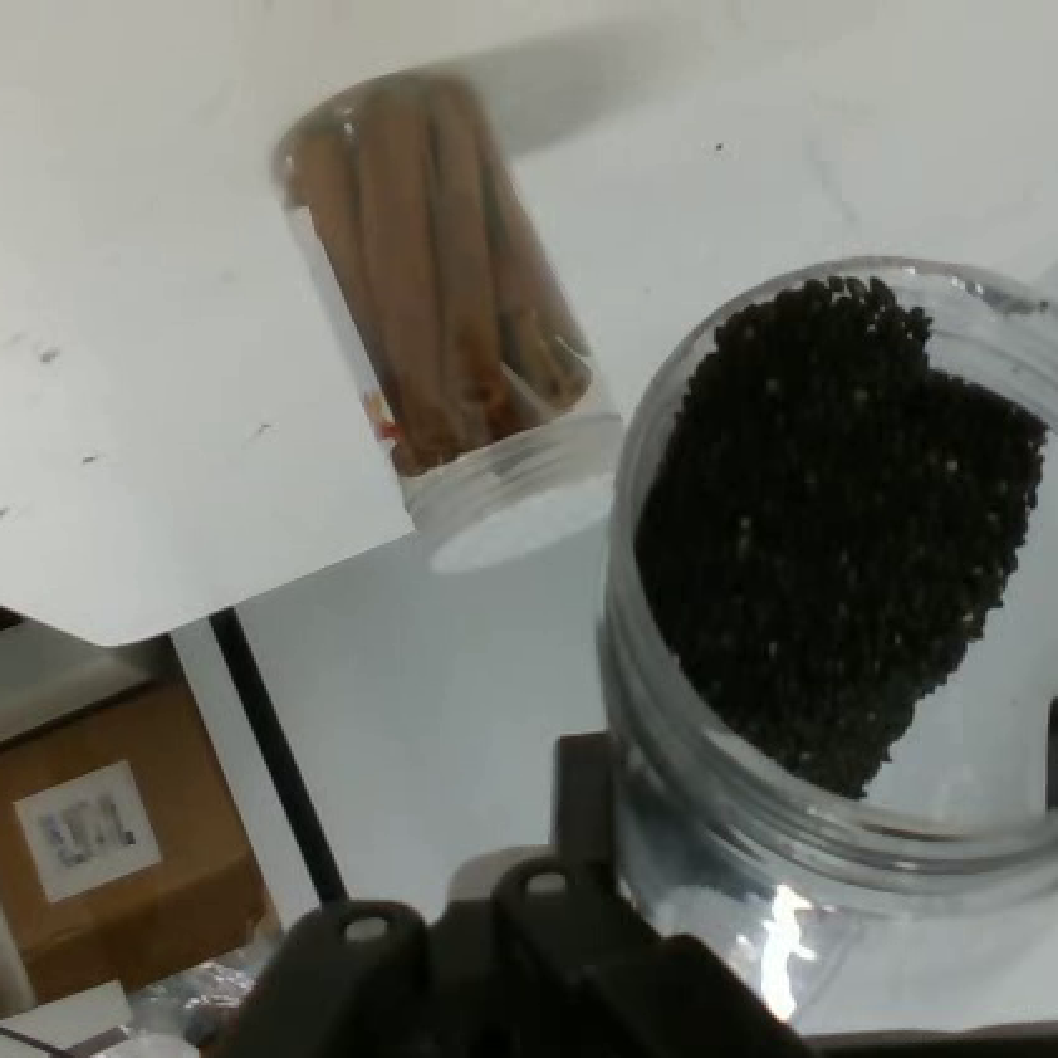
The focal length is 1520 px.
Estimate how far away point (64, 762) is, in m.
1.346
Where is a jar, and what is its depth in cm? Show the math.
Pixel: (496, 425)
Edges: (352, 91), (547, 541)
Size in pixels = √((547 − 352)² + (541 − 91)²) = 490 px
True size ≈ 12.8 cm
Depth = focal length × true size / size in pixels = 1520 × 12.8 / 490 = 39.7 cm
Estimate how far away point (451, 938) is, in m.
0.144
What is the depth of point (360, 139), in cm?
39.6
